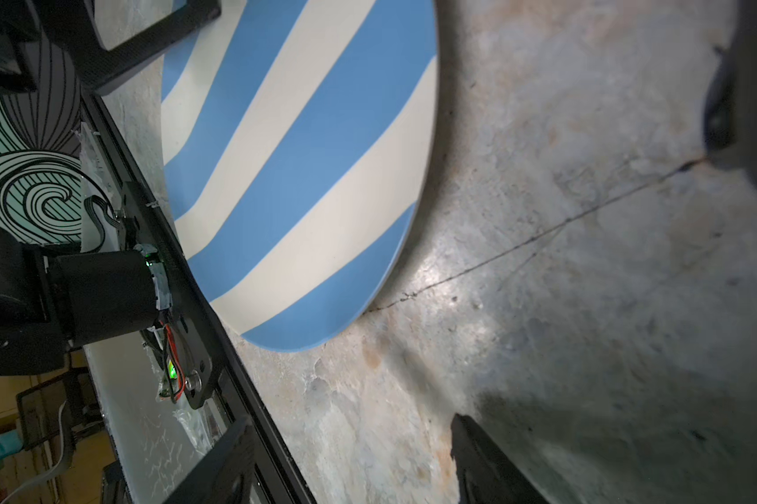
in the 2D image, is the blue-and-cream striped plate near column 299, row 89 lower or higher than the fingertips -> higher
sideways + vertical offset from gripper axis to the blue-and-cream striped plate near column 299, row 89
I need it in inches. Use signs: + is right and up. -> -0.8, 3.7
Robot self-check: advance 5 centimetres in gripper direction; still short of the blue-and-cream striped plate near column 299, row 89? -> yep
